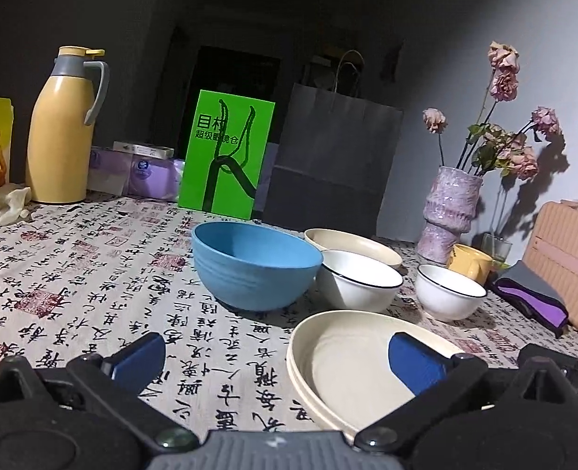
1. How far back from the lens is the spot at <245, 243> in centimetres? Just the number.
45.6
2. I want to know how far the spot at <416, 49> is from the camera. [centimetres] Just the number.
196.5
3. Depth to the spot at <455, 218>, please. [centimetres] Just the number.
79.7
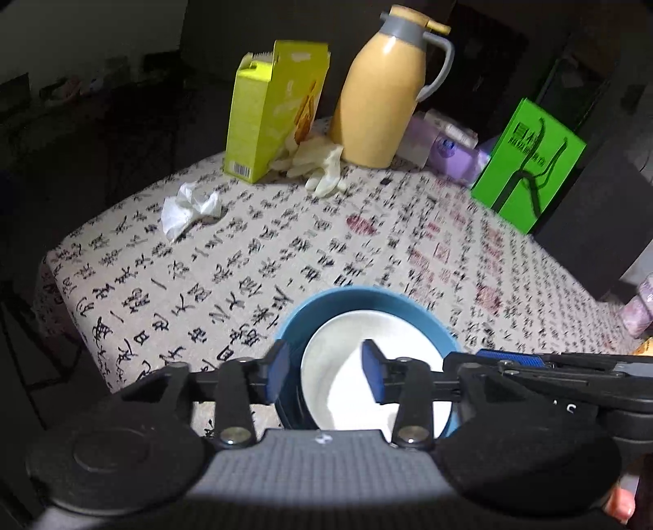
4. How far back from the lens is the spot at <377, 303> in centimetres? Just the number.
24.0
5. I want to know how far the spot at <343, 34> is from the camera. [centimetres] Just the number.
207.4
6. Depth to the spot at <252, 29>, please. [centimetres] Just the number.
226.0
